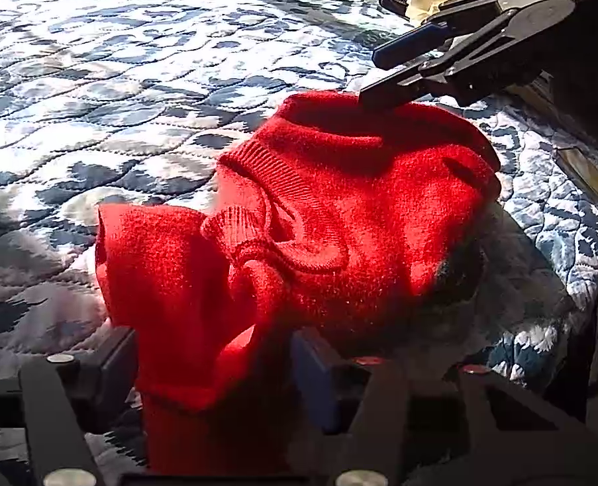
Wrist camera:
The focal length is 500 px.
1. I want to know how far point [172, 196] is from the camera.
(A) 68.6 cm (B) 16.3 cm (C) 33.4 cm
(C)
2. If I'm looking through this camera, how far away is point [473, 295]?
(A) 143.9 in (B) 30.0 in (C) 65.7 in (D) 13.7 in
(D)
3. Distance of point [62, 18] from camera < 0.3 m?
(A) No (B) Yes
(A)
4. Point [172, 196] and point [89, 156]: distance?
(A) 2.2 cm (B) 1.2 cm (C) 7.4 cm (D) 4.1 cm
(C)
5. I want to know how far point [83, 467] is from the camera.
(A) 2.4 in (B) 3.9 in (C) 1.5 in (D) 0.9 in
(A)
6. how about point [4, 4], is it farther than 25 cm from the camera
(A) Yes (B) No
(A)
